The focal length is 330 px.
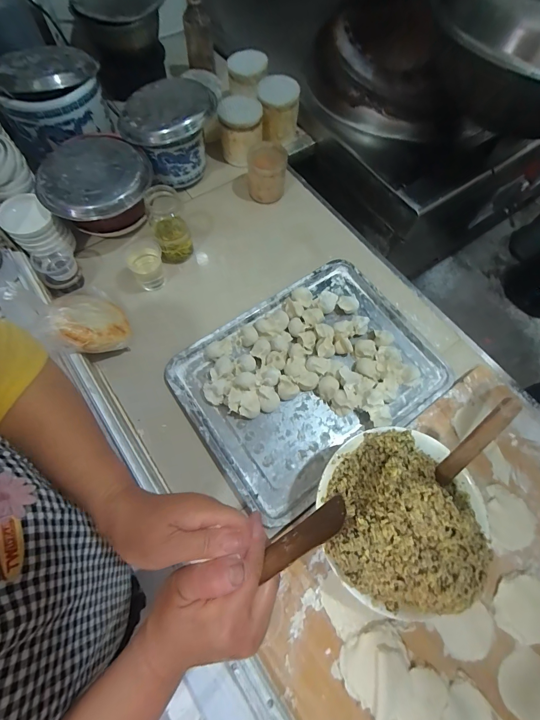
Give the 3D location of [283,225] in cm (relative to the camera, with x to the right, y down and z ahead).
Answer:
(2.9, -29.2, 71.0)

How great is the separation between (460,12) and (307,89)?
43.6 cm

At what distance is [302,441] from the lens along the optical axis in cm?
54.8

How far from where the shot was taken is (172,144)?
63.7 centimetres

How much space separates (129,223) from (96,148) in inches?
5.57

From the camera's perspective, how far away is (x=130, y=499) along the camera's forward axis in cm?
27.5

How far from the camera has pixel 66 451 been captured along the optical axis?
0.286m

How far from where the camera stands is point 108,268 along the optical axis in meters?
0.647

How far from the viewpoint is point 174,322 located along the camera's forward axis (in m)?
0.639

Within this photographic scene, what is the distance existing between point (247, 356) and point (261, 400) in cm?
8.5

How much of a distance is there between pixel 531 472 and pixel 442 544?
29.9 centimetres

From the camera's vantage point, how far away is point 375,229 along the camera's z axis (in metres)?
0.835

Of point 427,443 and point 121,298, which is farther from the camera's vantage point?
point 121,298

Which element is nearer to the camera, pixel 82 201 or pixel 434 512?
pixel 434 512

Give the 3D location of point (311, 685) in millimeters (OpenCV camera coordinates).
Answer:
(52, 408, 409)

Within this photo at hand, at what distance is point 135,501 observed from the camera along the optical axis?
27.2cm

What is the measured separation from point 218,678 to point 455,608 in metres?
0.289

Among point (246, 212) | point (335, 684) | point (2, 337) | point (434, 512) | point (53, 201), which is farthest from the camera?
point (246, 212)

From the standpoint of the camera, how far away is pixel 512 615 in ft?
1.465

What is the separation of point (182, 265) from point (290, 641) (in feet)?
2.114

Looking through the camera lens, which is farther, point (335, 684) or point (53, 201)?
point (53, 201)

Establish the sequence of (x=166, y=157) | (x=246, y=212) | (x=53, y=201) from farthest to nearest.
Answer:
(x=246, y=212)
(x=166, y=157)
(x=53, y=201)

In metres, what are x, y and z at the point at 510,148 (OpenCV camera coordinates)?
(0.586, -0.517, 0.799)
